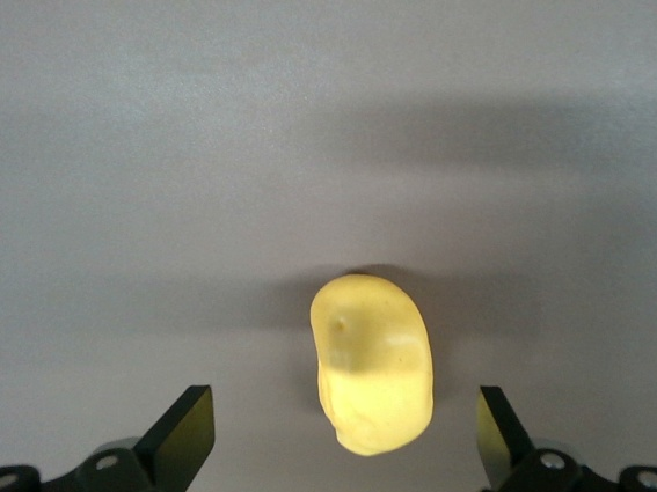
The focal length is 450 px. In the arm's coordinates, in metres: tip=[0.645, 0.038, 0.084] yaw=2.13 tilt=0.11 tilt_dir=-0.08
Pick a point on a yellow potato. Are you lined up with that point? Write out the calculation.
Yellow potato: pixel (372, 344)
Going straight down, the gripper lands at: (353, 382)
Error right in the picture ≈ 0.009 m
Error up in the picture ≈ 0.017 m
Picture right, in the arm's axes = (cos(yaw), sin(yaw)) = (cos(2.13), sin(2.13)) = (-0.531, 0.848)
Picture up, in the arm's axes = (-sin(yaw), cos(yaw)) = (-0.848, -0.531)
Move = error right * picture right + error up * picture up = 0.009 * (-0.531, 0.848) + 0.017 * (-0.848, -0.531) = (-0.019, -0.001) m
Target = tip + move = (0.645, 0.038) + (-0.019, -0.001) = (0.626, 0.037) m
Distance to move = sqrt((-0.019)^2 + (-0.001)^2) = 0.019 m
Lined up (within 0.02 m)? 0.019 < 0.02, so yes
